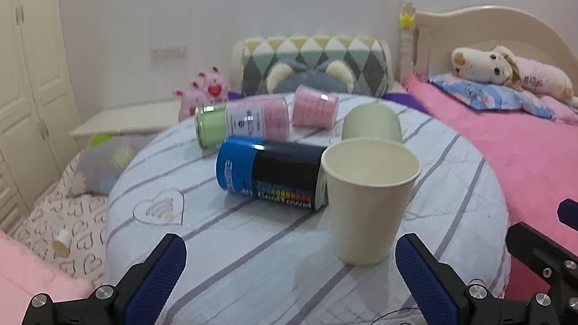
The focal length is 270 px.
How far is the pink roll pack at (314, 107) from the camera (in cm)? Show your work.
True span ≈ 6.4 cm
Edges: (312, 130), (317, 90)
Apparent span = √((317 - 312)² + (130 - 90)²) = 40 px
Distance = focal length × true span / apparent span = 270 × 6.4 / 40 = 43.2 cm
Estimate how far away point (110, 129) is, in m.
1.194
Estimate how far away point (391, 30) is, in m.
1.163
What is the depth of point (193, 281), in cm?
18.9
